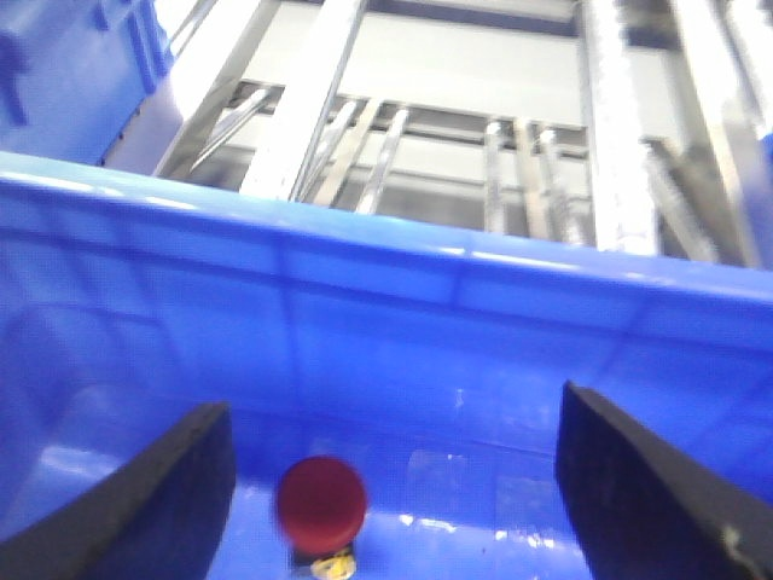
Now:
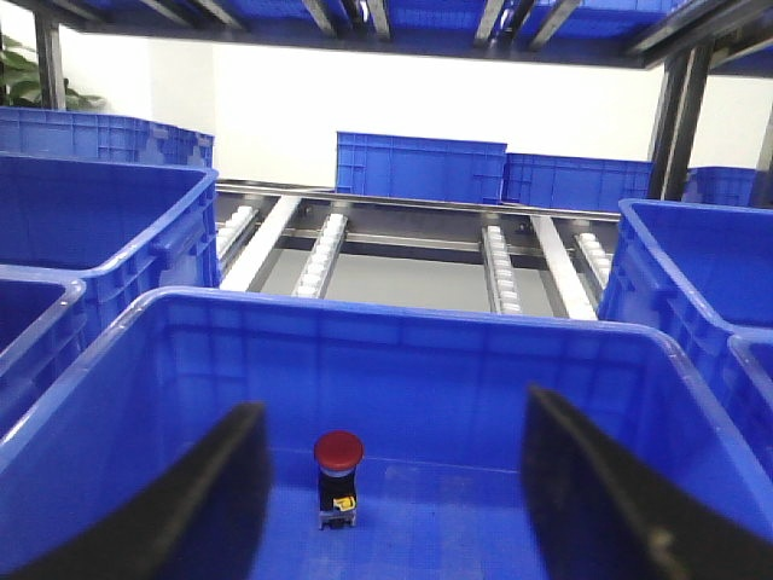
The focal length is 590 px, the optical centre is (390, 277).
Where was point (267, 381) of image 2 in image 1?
[199, 327]
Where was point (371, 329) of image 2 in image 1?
[391, 274]
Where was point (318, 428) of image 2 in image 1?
[298, 392]
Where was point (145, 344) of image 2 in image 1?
out of view
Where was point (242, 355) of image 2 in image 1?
[143, 288]
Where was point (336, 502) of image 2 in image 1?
[319, 566]
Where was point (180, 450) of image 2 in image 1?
[79, 400]
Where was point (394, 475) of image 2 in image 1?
[423, 469]
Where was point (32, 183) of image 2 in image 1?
out of view
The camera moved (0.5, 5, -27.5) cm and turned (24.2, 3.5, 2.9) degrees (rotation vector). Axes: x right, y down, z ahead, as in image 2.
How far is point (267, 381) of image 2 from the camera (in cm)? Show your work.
Same point in image 1: (199, 327)
Lens distortion: small
With the camera's turn undone = (199, 327) rotated by (-24.2, -3.5, -2.9) degrees = (137, 623)
Parallax in y = 623 - 381 = 242 px
Pixels from centre = 623 - 277 = 346 px
Depth = (focal length * move down - pixels from centre * move ahead) / parallax = (590 * 5 - 346 * (-27.5)) / 242 = (2950 - (-9515)) / 242 = 12465 / 242 = 51.5 cm
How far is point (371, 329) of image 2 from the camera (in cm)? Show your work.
Same point in image 1: (391, 274)
Lens distortion: small
With the camera's turn undone = (391, 274) rotated by (-24.2, -3.5, -2.9) degrees = (359, 540)
Parallax in y = 540 - 329 = 211 px
Pixels from centre = 540 - 277 = 263 px
Depth = (focal length * move down - pixels from centre * move ahead) / parallax = (590 * 5 - 263 * (-27.5)) / 211 = (2950 - (-7232.5)) / 211 = 10182.5 / 211 = 48.3 cm
